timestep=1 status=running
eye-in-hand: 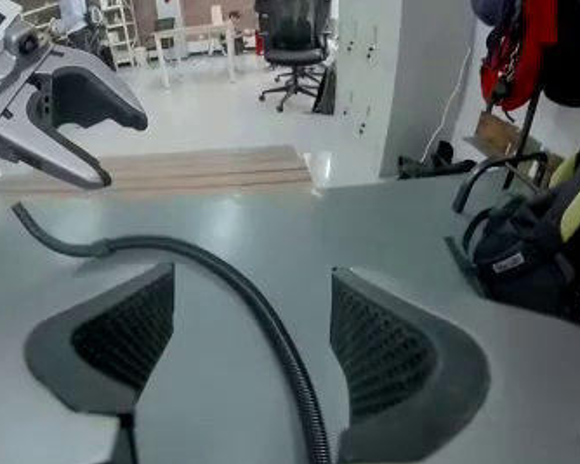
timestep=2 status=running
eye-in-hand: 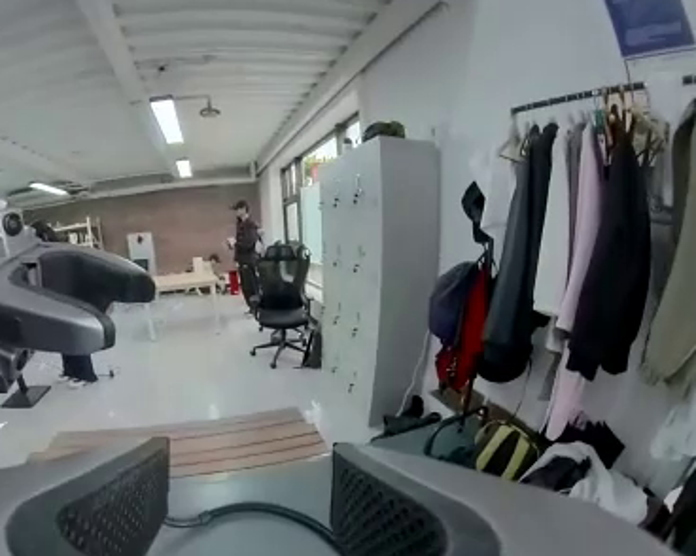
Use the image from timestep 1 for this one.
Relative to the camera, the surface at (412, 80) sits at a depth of 106.1 centimetres.
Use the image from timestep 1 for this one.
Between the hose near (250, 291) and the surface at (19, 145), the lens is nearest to the surface at (19, 145).
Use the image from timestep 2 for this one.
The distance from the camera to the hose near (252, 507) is 87.9 centimetres.
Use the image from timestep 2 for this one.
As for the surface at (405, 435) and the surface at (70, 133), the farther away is the surface at (70, 133).
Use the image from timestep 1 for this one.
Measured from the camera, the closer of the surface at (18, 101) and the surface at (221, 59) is the surface at (18, 101).
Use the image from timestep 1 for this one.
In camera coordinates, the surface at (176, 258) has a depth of 67.3 centimetres.
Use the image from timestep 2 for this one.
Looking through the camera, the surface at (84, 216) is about 385.1 centimetres away.
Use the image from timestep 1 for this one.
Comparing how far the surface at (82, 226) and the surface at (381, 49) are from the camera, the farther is the surface at (381, 49).
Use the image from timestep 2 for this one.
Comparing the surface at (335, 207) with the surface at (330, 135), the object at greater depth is the surface at (330, 135).
